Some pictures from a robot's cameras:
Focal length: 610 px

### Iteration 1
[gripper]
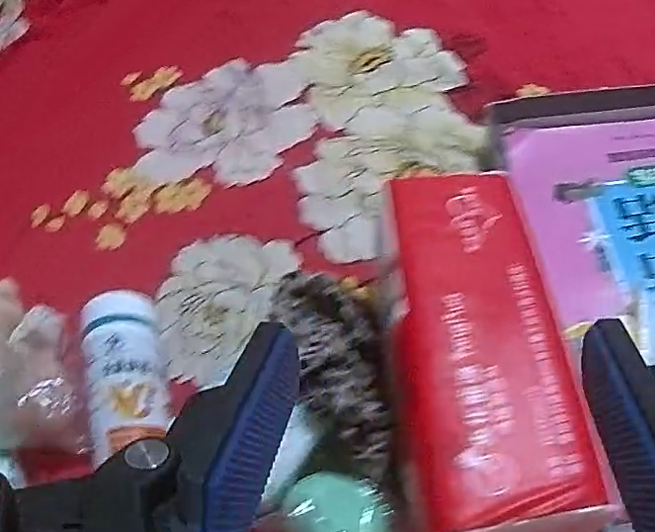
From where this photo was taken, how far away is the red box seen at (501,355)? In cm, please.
approximately 23.7 cm
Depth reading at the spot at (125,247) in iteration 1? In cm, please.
approximately 42.0 cm

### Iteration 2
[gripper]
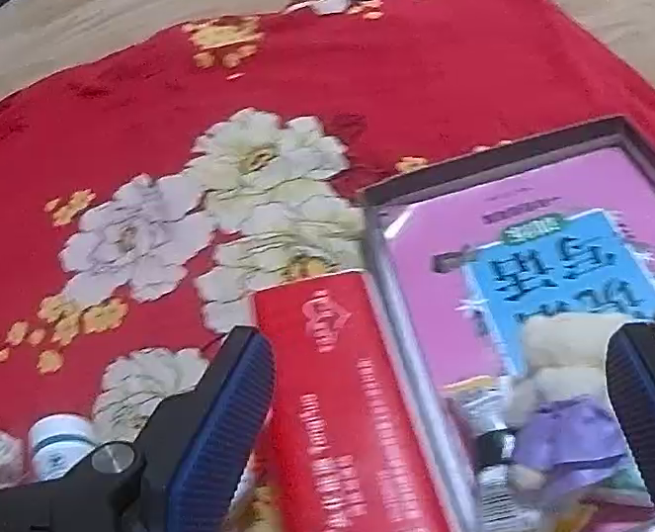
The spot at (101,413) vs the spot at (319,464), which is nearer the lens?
the spot at (319,464)
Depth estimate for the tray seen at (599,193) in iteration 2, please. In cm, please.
approximately 42.8 cm

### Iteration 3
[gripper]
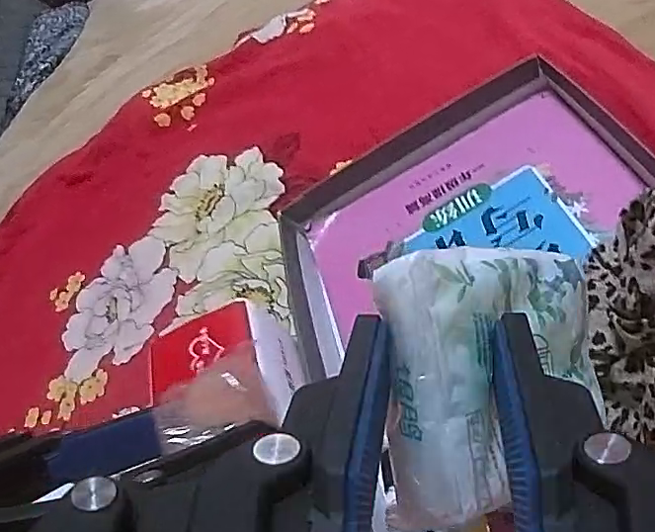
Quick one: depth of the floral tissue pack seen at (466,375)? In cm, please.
approximately 12.4 cm

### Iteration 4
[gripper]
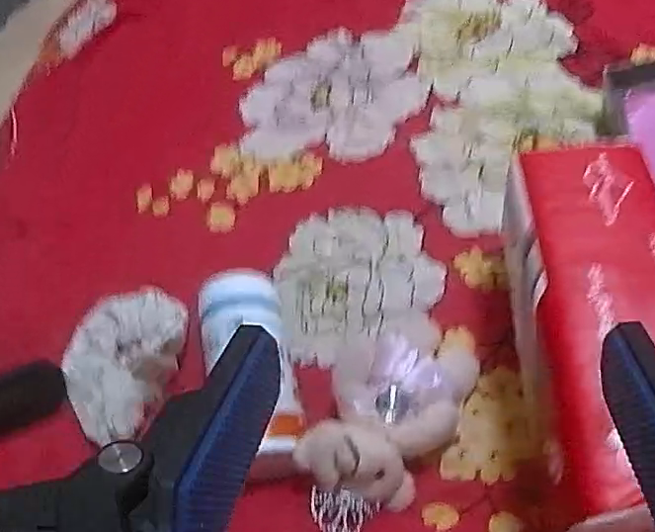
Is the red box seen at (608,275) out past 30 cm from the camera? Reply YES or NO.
NO
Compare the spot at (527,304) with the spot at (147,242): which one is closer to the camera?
the spot at (527,304)
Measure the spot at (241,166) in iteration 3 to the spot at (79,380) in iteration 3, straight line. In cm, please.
approximately 25.5 cm
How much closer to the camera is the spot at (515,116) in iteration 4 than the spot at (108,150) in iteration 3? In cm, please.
34.0 cm
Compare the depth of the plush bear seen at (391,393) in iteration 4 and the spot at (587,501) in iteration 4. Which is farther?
the plush bear seen at (391,393) in iteration 4
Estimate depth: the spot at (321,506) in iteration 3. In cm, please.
approximately 7.7 cm
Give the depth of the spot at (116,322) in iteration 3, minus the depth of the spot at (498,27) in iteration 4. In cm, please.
7.7 cm
